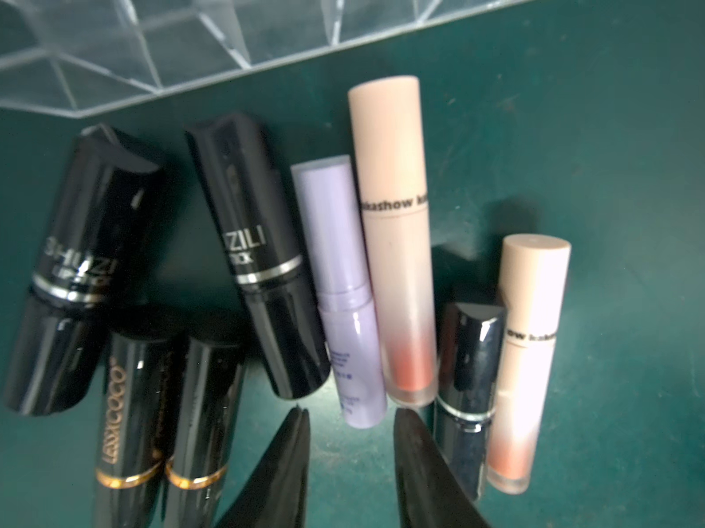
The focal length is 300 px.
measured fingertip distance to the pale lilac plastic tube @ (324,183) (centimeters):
7
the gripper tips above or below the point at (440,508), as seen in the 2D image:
above
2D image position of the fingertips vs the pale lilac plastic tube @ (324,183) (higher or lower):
lower
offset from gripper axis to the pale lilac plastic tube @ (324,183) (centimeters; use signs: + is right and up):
(-1, 7)
